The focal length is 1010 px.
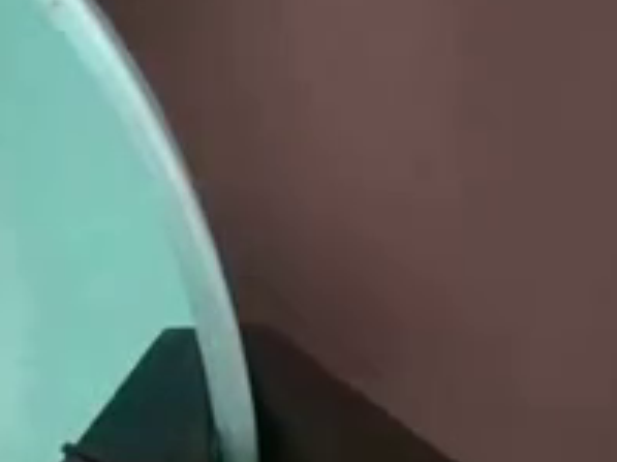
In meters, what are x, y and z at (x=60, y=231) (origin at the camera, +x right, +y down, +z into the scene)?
(-0.031, 0.000, 0.122)

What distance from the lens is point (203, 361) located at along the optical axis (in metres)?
0.093

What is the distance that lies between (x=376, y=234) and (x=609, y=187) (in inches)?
3.40

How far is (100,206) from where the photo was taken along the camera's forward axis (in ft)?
0.382

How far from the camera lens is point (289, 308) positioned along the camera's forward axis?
1.289ft

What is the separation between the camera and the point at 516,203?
0.396 meters

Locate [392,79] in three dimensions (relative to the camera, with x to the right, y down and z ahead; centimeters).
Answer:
(3.0, -5.9, 39.9)

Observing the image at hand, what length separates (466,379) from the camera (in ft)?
1.283

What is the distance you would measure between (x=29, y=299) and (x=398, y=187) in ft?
0.913

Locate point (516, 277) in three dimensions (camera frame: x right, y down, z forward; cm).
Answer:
(7.5, 1.7, 39.4)

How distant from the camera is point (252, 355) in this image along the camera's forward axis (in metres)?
0.096

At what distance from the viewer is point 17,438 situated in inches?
5.16

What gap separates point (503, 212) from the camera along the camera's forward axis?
39.6cm

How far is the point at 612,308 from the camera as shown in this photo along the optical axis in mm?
393

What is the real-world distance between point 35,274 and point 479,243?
285mm
